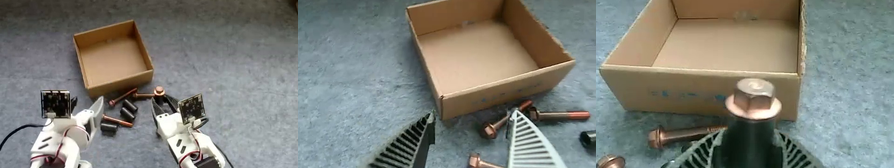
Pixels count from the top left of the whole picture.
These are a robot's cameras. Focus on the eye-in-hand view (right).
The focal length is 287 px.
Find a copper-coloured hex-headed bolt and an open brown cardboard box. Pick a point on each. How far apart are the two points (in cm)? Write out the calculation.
Copper-coloured hex-headed bolt: at (754, 100), depth ≈ 10.0 cm
Open brown cardboard box: at (683, 91), depth ≈ 23.1 cm
Gap in the image plane ≈ 6.3 cm
Depth gap = 23.1 − 10.0 = 13.1 cm
Total distance = √(gap in the image plane² + depth gap²) = √(6.3² + 13.1²) = 14.5 cm
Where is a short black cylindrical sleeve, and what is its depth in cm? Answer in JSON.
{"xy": [746, 130], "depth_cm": 10.3}
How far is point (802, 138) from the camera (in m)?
0.23
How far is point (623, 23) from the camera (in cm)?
36.6
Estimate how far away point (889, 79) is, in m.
0.28
